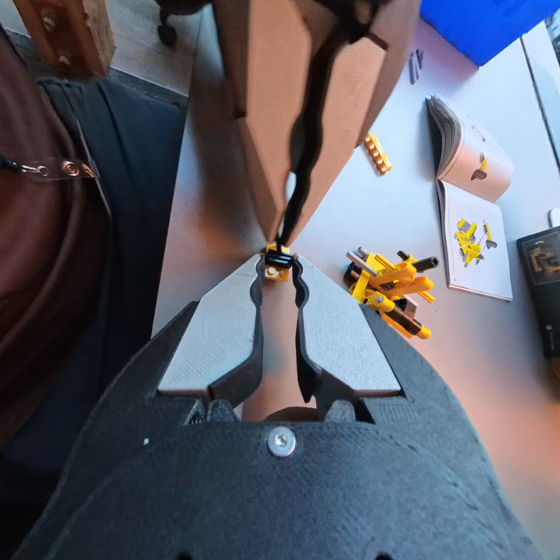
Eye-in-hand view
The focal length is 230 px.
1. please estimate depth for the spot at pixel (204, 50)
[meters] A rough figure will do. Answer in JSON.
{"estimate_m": 0.17}
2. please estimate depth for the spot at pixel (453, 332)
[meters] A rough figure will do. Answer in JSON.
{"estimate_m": 0.21}
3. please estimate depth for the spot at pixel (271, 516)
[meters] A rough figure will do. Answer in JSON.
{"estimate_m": 0.04}
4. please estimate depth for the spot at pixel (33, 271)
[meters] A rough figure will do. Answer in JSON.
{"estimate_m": 0.15}
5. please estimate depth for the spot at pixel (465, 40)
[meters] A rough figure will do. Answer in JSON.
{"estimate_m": 0.34}
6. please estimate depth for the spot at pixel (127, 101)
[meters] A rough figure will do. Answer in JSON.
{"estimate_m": 0.30}
